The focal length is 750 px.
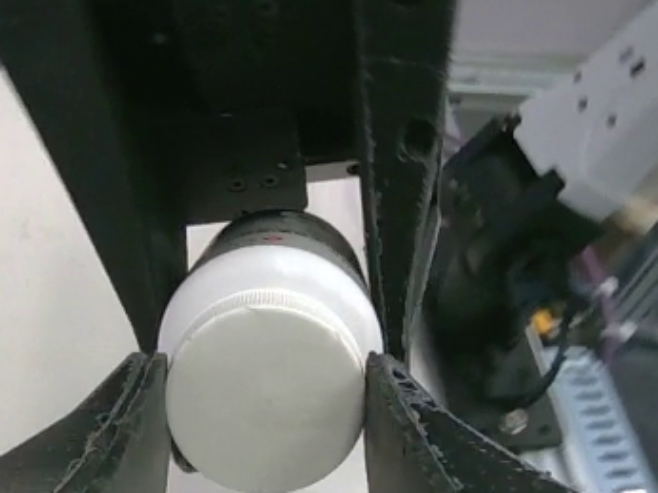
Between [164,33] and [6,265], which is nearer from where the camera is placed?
[164,33]

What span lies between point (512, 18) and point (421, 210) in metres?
0.595

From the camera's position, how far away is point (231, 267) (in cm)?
15.3

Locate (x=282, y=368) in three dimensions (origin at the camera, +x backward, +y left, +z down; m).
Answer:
(-0.138, 0.009, 0.023)

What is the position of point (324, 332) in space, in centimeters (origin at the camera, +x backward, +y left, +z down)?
(-13.7, 0.1, 1.6)

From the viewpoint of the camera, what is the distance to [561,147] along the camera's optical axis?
0.393m

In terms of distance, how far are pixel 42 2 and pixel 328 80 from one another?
2.70 inches

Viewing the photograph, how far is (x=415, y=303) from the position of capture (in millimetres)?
192

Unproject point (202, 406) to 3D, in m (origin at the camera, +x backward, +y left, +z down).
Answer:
(-0.111, 0.019, 0.024)

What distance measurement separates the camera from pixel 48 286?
473mm

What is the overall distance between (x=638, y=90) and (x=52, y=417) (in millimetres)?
355

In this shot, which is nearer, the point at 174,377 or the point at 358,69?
the point at 174,377

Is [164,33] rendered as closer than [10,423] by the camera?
Yes

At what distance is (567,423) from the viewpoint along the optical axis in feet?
1.580

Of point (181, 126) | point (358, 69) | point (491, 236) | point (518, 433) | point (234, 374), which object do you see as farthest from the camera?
point (518, 433)

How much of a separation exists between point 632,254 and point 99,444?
56.7 centimetres

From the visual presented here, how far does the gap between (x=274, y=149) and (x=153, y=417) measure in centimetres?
10.2

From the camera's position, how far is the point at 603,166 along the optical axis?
38.2 cm

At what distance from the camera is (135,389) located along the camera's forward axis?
0.408ft

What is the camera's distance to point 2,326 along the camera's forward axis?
1.470ft

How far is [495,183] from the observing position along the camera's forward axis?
16.30 inches

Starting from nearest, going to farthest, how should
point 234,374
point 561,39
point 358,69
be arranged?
point 234,374, point 358,69, point 561,39

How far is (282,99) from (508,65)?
0.593 m
